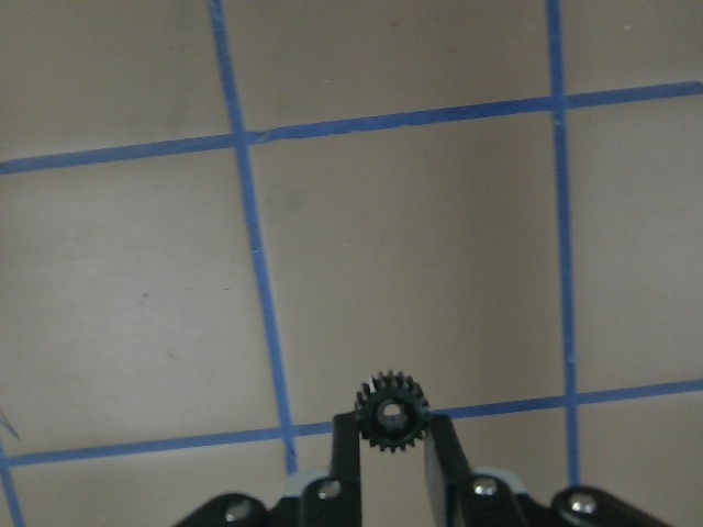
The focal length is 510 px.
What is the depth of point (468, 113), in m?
0.38
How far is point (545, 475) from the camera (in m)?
0.44
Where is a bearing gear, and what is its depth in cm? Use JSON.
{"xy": [391, 406], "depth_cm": 16.3}
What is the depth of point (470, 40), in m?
0.37
